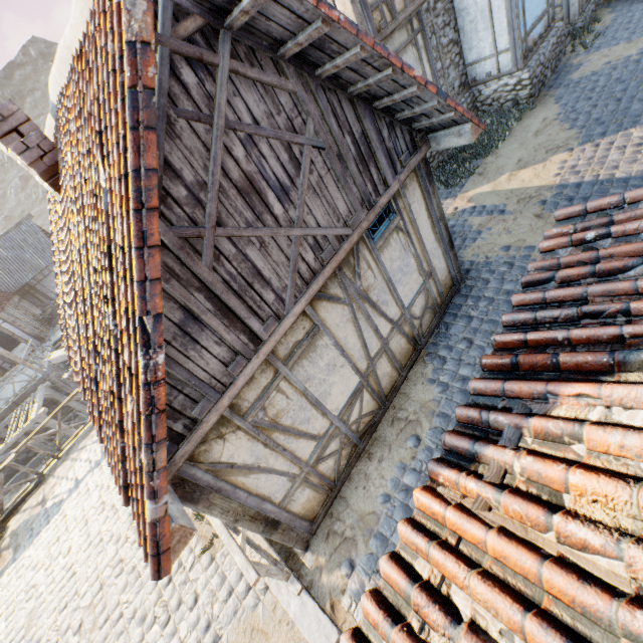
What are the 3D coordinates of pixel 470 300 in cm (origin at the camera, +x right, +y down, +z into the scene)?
(296, -41, 638)

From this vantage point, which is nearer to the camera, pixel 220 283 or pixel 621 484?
pixel 621 484

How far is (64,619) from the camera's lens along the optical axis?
629cm

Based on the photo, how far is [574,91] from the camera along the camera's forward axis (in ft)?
30.7

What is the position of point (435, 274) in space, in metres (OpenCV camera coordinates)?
(2.13, -0.87, 6.01)

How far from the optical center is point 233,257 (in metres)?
3.03

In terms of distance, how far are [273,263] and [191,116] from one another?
141cm

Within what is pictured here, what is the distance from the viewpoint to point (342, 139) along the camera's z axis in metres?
3.60

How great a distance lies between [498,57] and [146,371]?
1309cm

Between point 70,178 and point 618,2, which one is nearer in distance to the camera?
point 70,178

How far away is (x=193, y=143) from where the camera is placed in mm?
2623

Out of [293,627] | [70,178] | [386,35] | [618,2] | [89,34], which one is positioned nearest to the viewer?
[89,34]

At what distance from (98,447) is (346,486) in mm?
8522

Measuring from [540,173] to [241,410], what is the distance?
877 cm

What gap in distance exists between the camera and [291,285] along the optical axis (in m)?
3.52

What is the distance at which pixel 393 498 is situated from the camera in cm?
475

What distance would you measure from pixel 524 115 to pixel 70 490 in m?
17.3

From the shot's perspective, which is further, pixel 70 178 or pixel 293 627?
pixel 293 627

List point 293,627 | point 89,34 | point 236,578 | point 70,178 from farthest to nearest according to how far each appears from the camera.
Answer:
point 236,578
point 293,627
point 70,178
point 89,34

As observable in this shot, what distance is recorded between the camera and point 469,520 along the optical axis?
1494 mm

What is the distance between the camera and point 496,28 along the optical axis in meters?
9.30

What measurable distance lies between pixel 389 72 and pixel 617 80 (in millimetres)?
10028

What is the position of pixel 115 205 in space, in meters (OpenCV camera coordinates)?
(-1.48, -0.83, 2.30)
